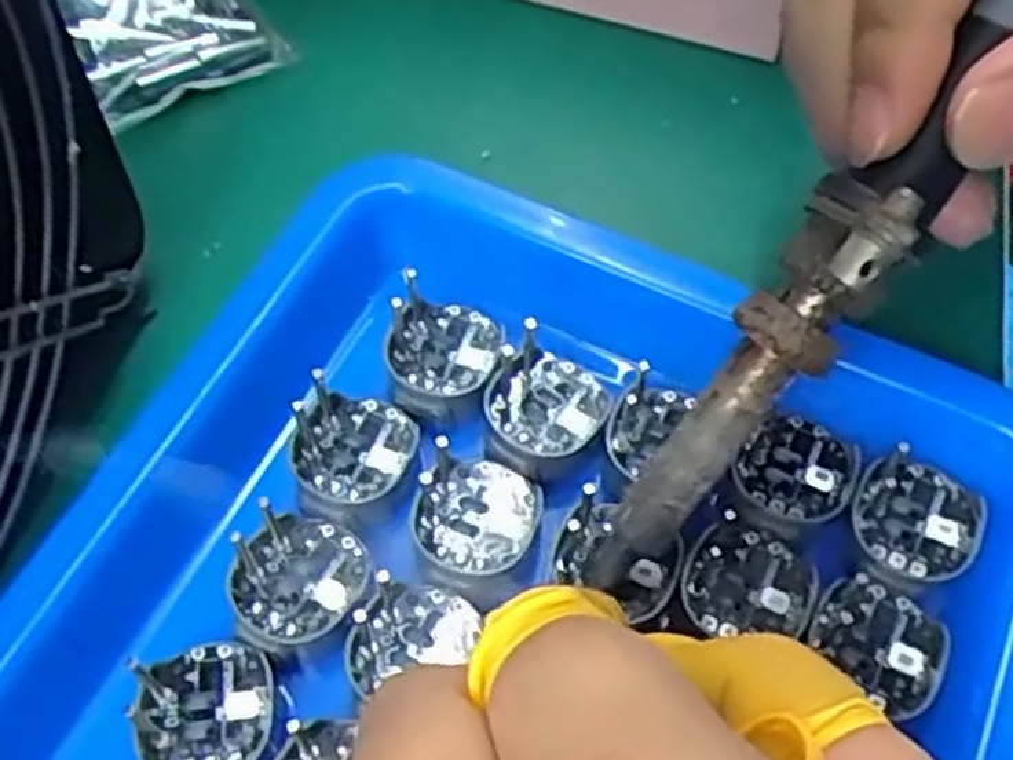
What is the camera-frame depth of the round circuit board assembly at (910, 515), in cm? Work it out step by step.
Opposite edges: (858, 483), (972, 563)
Real size across the view ≈ 2.9 cm
Apparent size = √((972 − 858)² + (563 − 483)²) = 139 px
Focal length ≈ 1070 px
Depth = focal length × real size / apparent size = 1070 × 2.9 / 139 = 22.3 cm
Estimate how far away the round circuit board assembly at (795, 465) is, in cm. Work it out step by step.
Opposite edges: (746, 445), (846, 506)
Real size across the view ≈ 2.5 cm
Apparent size = √((846 − 746)² + (506 − 445)²) = 117 px
Depth = focal length × real size / apparent size = 1070 × 2.5 / 117 = 22.9 cm
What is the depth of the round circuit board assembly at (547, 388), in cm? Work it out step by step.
Opposite edges: (506, 357), (593, 439)
Real size across the view ≈ 2.6 cm
Apparent size = √((593 − 506)² + (439 − 357)²) = 120 px
Depth = focal length × real size / apparent size = 1070 × 2.6 / 120 = 23.2 cm
